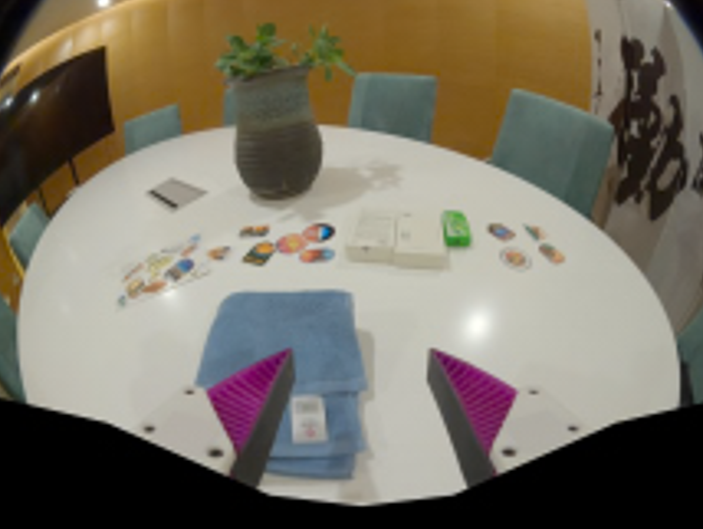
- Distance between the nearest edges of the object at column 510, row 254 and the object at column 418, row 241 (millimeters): 106
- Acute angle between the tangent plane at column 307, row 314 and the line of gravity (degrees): 73
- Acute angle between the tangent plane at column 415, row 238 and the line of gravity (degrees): 89
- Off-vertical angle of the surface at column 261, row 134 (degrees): 12
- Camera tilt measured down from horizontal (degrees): 40
